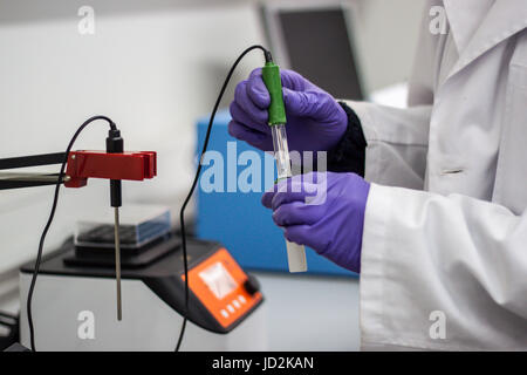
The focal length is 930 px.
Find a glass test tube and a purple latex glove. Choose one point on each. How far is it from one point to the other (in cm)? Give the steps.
Glass test tube: pixel (283, 174), depth: about 84.7 cm
Purple latex glove: pixel (300, 114), depth: about 90.9 cm
Offset across the image: about 6.2 cm
Depth offset = 90.9 - 84.7 = 6.2 cm
Total distance = sqrt(offset across the image^2 + depth offset^2) = sqrt(6.2^2 + 6.2^2) = 8.8 cm
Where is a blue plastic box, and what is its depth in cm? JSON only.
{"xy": [243, 206], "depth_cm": 135.8}
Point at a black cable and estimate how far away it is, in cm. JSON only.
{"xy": [197, 178], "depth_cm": 85.0}
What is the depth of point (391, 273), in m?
0.797
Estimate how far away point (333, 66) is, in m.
1.782
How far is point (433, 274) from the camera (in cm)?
78.1
